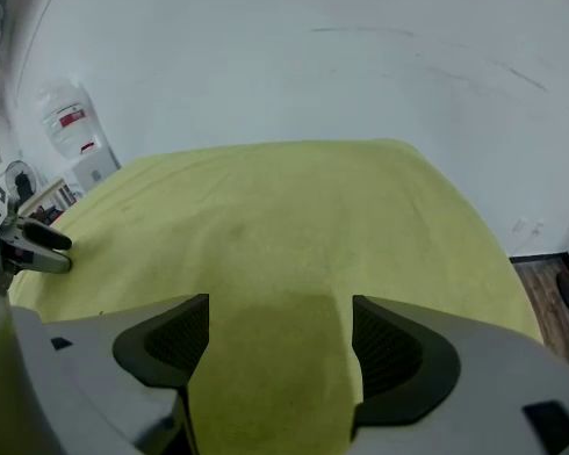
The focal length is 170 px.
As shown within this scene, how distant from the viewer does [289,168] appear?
0.288 m

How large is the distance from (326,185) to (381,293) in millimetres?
157

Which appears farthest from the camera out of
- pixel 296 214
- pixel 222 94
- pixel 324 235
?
pixel 222 94

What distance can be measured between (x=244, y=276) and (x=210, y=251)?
0.170ft

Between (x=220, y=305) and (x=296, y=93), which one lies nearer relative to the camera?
(x=220, y=305)

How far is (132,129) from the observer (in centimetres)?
63.5

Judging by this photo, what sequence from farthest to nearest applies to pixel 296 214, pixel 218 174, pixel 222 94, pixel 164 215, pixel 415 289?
pixel 222 94 → pixel 218 174 → pixel 164 215 → pixel 296 214 → pixel 415 289

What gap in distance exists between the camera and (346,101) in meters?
0.451

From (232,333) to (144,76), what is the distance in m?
0.946

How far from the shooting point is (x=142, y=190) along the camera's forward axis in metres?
0.311

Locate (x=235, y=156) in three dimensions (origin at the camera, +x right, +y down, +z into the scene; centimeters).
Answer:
(-11.4, -16.3, 37.3)

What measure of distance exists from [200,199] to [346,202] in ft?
0.701

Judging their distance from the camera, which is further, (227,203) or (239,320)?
(227,203)

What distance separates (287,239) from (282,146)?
28.1 cm

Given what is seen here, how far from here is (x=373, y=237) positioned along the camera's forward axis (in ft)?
0.551

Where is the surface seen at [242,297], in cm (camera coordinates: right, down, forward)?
(-3.6, 6.0, 14.5)

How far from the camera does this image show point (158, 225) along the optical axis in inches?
8.66

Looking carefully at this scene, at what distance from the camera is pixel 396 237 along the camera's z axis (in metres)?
0.163

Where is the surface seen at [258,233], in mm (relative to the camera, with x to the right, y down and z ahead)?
(-28, 7, 190)

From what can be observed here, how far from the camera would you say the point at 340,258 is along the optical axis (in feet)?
0.518

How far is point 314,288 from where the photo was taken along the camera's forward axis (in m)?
0.145

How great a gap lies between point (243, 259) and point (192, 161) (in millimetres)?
344

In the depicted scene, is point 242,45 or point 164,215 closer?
point 164,215
